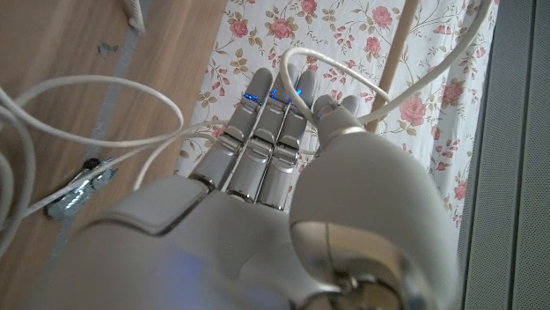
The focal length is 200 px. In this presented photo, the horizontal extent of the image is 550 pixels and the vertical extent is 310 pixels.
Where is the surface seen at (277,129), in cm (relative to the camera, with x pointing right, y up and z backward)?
(0.2, 1.4, -12.1)

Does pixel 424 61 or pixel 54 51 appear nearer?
pixel 54 51

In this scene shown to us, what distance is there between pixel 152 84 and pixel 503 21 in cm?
206.6

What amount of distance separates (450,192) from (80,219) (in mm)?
837

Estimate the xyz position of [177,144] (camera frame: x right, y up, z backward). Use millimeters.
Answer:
(-230, 22, -468)

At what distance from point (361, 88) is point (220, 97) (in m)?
0.405

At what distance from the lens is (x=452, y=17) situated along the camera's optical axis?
60.7 centimetres

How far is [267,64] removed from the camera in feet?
1.823

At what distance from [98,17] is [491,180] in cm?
168.7

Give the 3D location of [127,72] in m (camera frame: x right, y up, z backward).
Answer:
(-0.189, 0.097, -0.258)

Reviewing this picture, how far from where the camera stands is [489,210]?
41.82 inches

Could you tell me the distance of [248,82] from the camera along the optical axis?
54.8 cm

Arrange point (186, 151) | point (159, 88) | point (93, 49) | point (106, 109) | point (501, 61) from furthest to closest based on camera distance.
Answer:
point (501, 61)
point (186, 151)
point (159, 88)
point (106, 109)
point (93, 49)

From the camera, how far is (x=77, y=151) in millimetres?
216

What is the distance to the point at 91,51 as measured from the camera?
0.670 feet

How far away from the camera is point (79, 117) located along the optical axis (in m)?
0.208

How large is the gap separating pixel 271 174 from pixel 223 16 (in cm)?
59.2

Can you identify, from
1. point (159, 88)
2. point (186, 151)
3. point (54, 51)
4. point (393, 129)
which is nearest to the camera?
point (54, 51)

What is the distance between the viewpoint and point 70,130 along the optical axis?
0.666ft

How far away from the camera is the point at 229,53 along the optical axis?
1.795ft

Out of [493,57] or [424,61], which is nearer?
[424,61]

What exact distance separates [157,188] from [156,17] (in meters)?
0.315

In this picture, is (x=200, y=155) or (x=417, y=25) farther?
(x=417, y=25)
